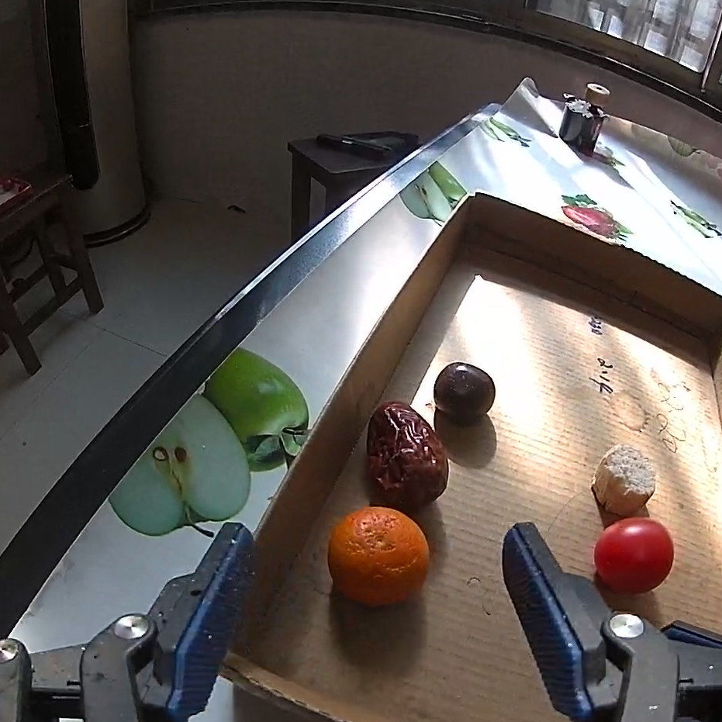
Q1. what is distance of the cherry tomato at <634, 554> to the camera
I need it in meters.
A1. approx. 0.150 meters

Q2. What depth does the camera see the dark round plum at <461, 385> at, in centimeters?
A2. approx. 20.1 centimeters

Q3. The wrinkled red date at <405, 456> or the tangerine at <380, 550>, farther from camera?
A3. the wrinkled red date

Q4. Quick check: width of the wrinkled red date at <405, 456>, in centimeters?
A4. approx. 2.8 centimeters

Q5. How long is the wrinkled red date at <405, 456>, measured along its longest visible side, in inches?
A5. approx. 1.6 inches

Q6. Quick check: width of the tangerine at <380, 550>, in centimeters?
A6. approx. 3.2 centimeters

